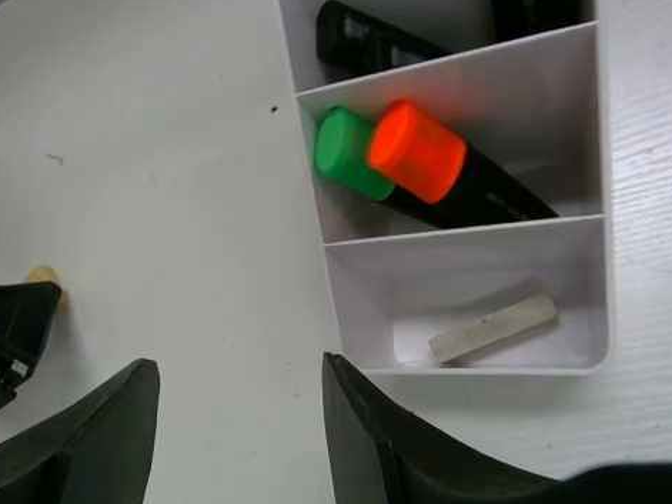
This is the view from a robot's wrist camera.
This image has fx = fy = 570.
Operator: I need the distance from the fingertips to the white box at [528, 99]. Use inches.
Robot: 5.5 in
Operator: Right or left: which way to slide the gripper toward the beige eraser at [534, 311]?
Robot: right
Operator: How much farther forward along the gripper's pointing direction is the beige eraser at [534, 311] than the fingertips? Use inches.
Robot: 2.6 in
